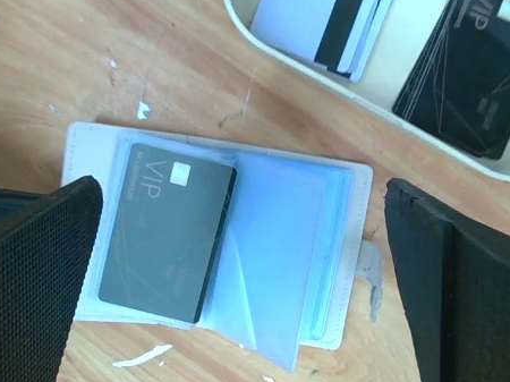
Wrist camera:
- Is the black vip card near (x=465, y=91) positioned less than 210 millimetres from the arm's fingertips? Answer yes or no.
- yes
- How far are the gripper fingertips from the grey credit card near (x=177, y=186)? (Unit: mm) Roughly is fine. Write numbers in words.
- one hundred two millimetres
